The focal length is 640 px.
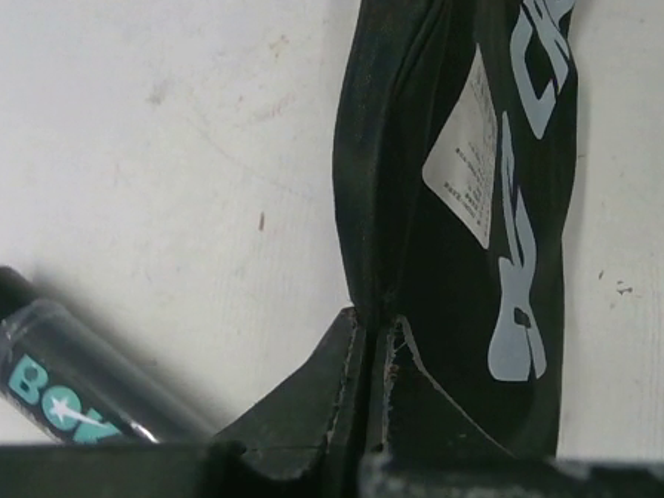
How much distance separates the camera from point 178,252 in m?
0.464

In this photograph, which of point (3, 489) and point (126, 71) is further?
point (126, 71)

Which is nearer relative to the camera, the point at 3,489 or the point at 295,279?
the point at 3,489

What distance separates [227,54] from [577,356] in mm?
317

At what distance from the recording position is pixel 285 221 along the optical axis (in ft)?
1.448

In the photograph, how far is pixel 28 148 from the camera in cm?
51.7

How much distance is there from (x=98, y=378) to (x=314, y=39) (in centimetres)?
26.4

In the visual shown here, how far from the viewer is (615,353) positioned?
1.193ft

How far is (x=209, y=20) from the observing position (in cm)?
48.0

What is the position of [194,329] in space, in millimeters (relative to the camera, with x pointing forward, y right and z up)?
(452, -93, -56)

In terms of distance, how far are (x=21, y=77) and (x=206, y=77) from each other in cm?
16.2

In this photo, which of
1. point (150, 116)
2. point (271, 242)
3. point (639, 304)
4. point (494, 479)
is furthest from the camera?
point (150, 116)

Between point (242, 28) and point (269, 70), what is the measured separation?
0.129 ft

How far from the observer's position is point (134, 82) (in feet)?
1.619

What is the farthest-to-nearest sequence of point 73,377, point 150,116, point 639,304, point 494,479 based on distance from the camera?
point 150,116 > point 73,377 > point 639,304 > point 494,479

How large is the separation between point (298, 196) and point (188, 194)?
3.27 inches

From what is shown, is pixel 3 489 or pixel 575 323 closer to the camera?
pixel 3 489

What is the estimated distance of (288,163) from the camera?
446mm

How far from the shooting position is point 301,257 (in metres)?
0.434

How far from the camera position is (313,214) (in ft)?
1.428

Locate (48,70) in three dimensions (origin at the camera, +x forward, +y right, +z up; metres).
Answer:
(0.521, -0.218, 0.139)

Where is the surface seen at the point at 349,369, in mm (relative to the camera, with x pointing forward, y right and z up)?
(107, 3, -20)

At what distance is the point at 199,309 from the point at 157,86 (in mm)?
168
